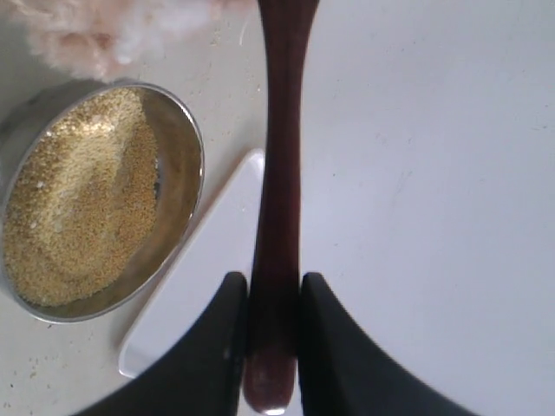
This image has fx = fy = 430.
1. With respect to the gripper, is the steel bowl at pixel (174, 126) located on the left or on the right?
Easy: left.
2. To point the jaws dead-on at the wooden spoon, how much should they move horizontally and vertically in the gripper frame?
0.001 m left and 0.004 m down should do it.
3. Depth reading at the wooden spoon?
The depth is 0.104 m.
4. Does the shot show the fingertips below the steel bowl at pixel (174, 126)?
Yes.
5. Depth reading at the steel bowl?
Roughly 0.267 m from the viewpoint.
